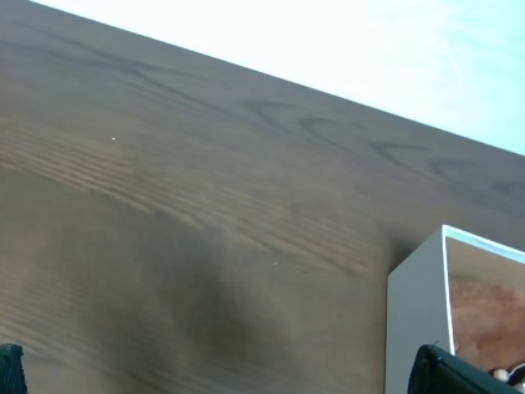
Looking down the gripper's axis, the fingertips are behind the brown plush located at [500, 321] by 208 millimetres.
With respect to the gripper tips, the lateral displacement of the brown plush located at [500, 321] is 253 millimetres to the right.
